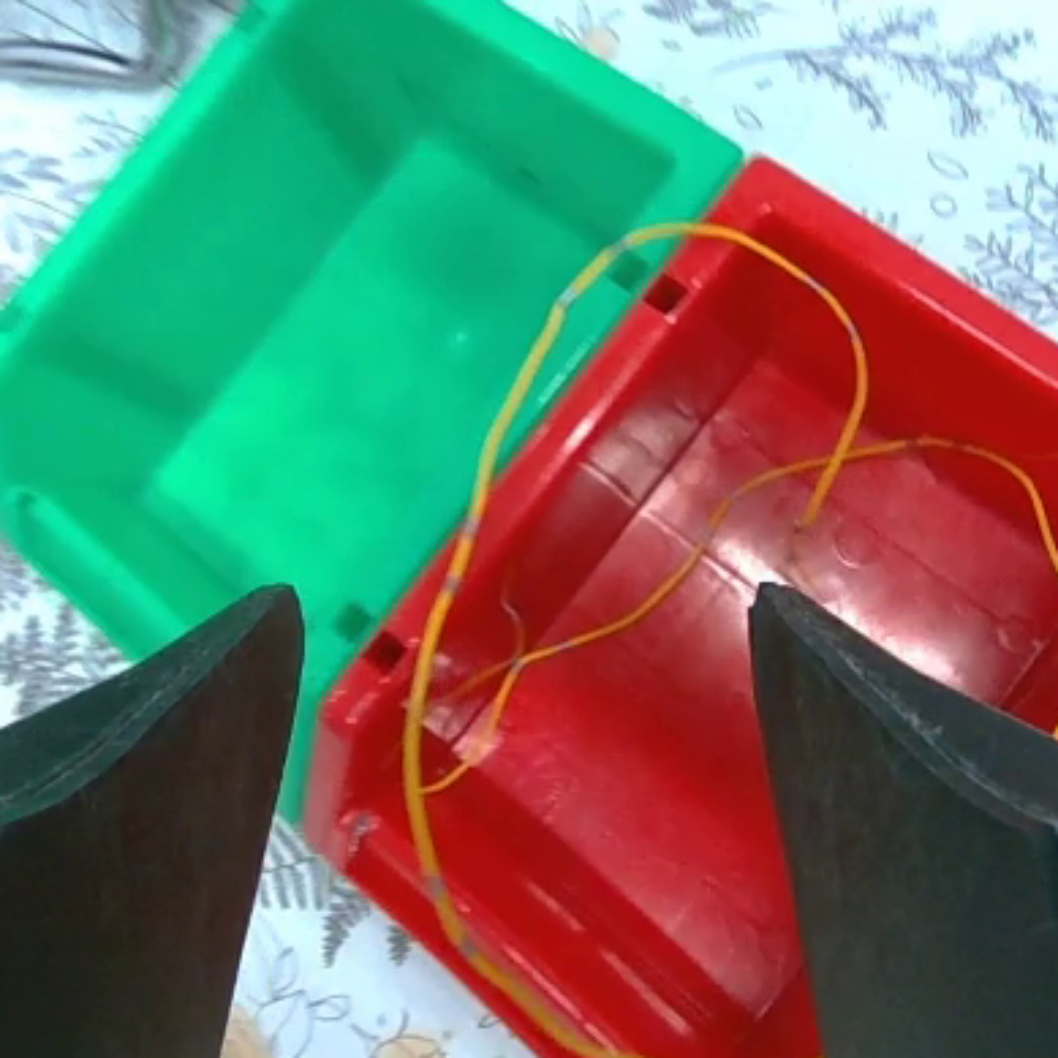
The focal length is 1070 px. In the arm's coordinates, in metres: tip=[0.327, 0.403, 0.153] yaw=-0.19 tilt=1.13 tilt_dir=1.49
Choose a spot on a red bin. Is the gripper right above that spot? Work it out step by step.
Red bin: pixel (616, 868)
Spot straight below the gripper: (644, 672)
Error right in the picture ≈ -0.008 m
Error up in the picture ≈ -0.047 m
Picture right, in the arm's axes = (cos(yaw), sin(yaw)) = (cos(-0.19), sin(-0.19)) = (0.982, -0.189)
Picture up, in the arm's axes = (-sin(yaw), cos(yaw)) = (0.189, 0.982)
Move = error right × picture right + error up × picture up = -0.008 × (0.982, -0.189) + (-0.047) × (0.189, 0.982) = (-0.017, -0.045) m
New position = tip + move = (0.327, 0.403) + (-0.017, -0.045) = (0.310, 0.358) m
Length of the move = √((-0.017)² + (-0.045)²) = 0.048 m
Lined up (within 0.02 m)? 0.048 ≥ 0.02, so no
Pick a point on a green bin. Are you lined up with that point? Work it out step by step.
Green bin: pixel (240, 387)
Spot straight below the gripper: (644, 672)
Error right in the picture ≈ -0.116 m
Error up in the picture ≈ 0.083 m
Picture right, in the arm's axes = (cos(yaw), sin(yaw)) = (cos(-0.19), sin(-0.19)) = (0.982, -0.189)
Picture up, in the arm's axes = (-sin(yaw), cos(yaw)) = (0.189, 0.982)
Move = error right × picture right + error up × picture up = -0.116 × (0.982, -0.189) + 0.083 × (0.189, 0.982) = (-0.098, 0.103) m
New position = tip + move = (0.327, 0.403) + (-0.098, 0.103) = (0.229, 0.506) m
Length of the move = √((-0.098)² + 0.103²) = 0.142 m
Lined up (within 0.02 m)? 0.142 ≥ 0.02, so no
